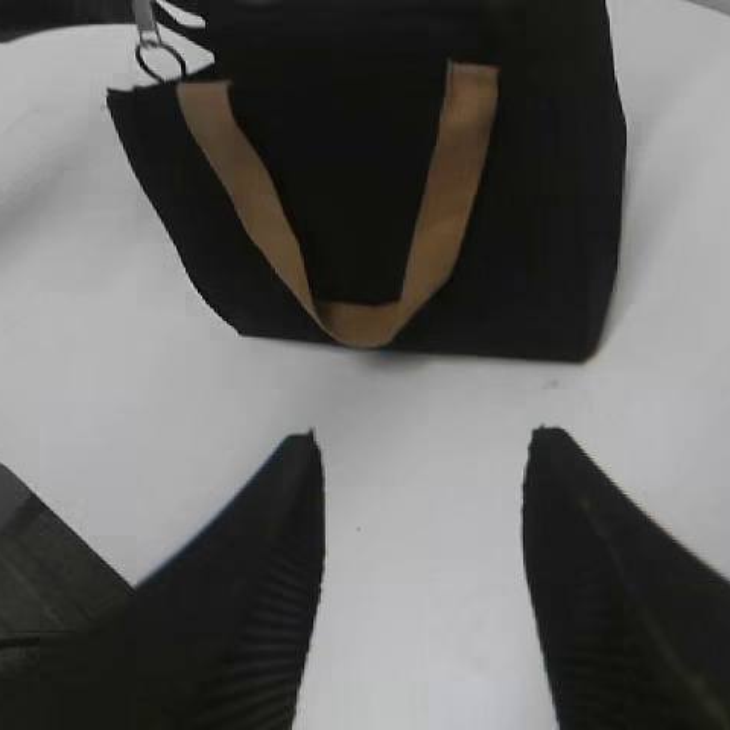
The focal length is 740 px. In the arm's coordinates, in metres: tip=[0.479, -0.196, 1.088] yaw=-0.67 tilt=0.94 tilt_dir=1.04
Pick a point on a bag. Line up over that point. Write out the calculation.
Bag: at (545, 183)
Where the gripper would land: (527, 667)
Offset right in the picture ≈ 0.032 m
Offset up in the picture ≈ 0.194 m
Picture right, in the arm's axes = (cos(yaw), sin(yaw)) = (cos(-0.67), sin(-0.67)) = (0.784, -0.621)
Picture up, in the arm's axes = (-sin(yaw), cos(yaw)) = (0.621, 0.784)
Move = offset right × picture right + offset up × picture up = 0.032 × (0.784, -0.621) + 0.194 × (0.621, 0.784) = (0.146, 0.132) m
Target = tip + move = (0.479, -0.196) + (0.146, 0.132) = (0.625, -0.064) m
Length of the move = √(0.146² + 0.132²) = 0.197 m
Lined up already (within 0.02 m)? 0.197 ≥ 0.02, so no
